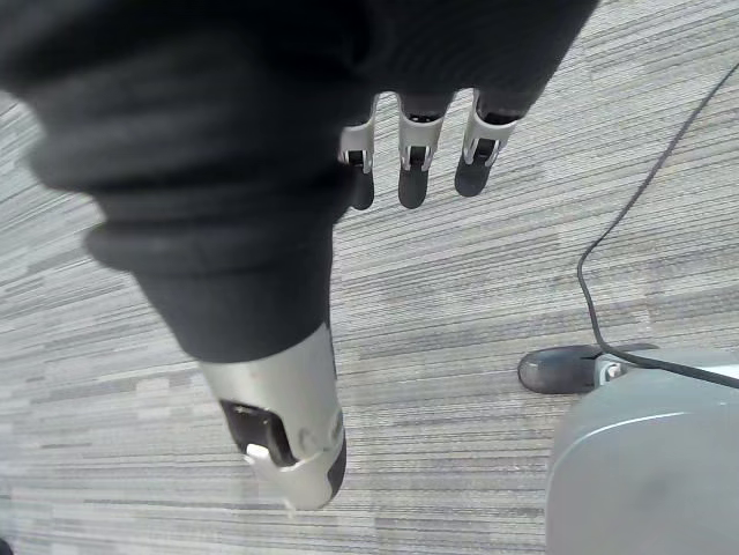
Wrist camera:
Question: Could you estimate how far pixel (x=52, y=212) is from the camera, in m?
Answer: 1.075

Question: Depth reading at pixel (x=530, y=119), in m?
Answer: 0.583

Question: depth of pixel (x=57, y=213)
In m, please.
Answer: 1.062

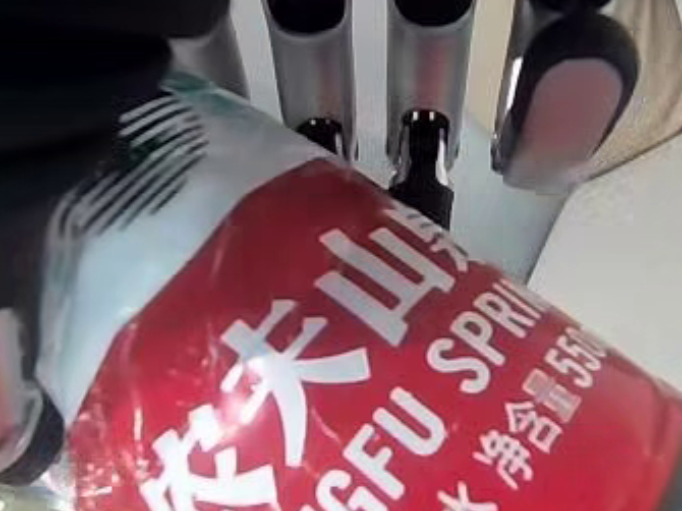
Question: Could you estimate how far pixel (x=607, y=367) is from the camera, in m?
Answer: 0.077

Question: Depth reading at pixel (x=611, y=379), in m?
Answer: 0.075

Question: depth of pixel (x=286, y=196)
In m, please.
Answer: 0.080

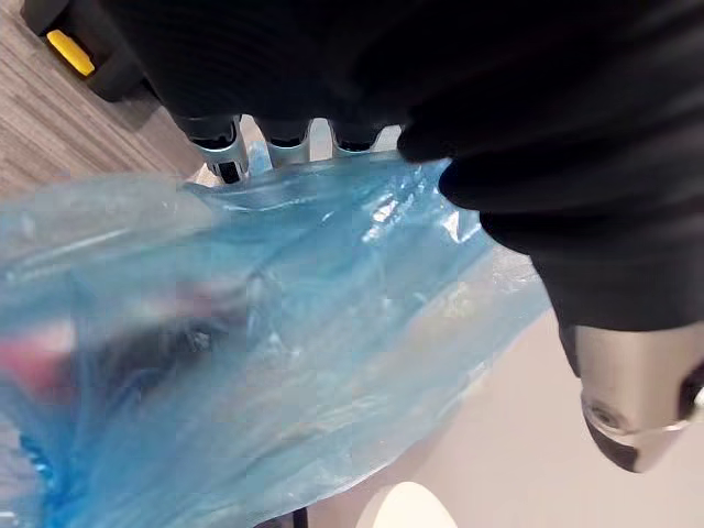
Question: Could you estimate how far pixel (x=586, y=304) is from the camera, in m?
Answer: 0.080

Question: Depth reading at pixel (x=51, y=155), in m?
Answer: 0.750

Question: depth of pixel (x=204, y=307)
In m, please.
Answer: 0.137

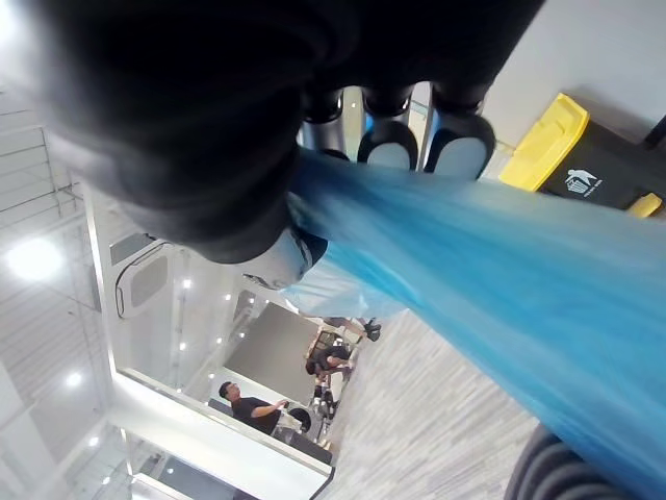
Question: Could you estimate how far pixel (x=587, y=83) is from the camera, in m?
Answer: 1.077

Question: Depth reading at pixel (x=466, y=256), in m?
Answer: 0.080

Question: depth of pixel (x=651, y=476)
In m, please.
Answer: 0.074

